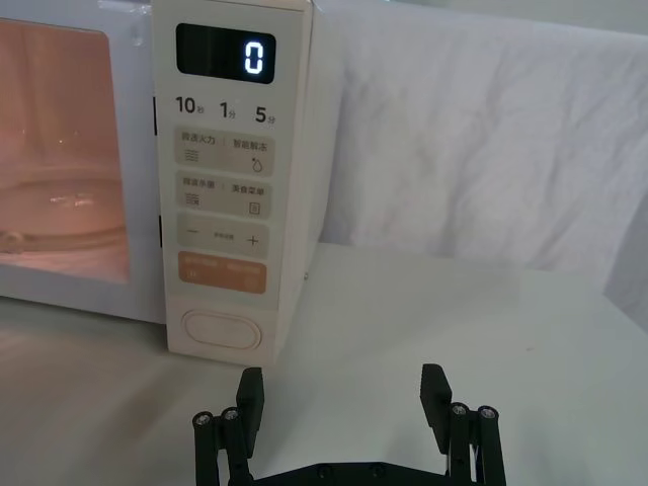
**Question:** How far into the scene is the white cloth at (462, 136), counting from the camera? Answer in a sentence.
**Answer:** From the lens, the white cloth at (462, 136) is about 545 mm away.

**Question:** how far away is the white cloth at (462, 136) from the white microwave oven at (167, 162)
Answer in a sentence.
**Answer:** The 3D distance between the white microwave oven at (167, 162) and the white cloth at (462, 136) comes to 433 mm.

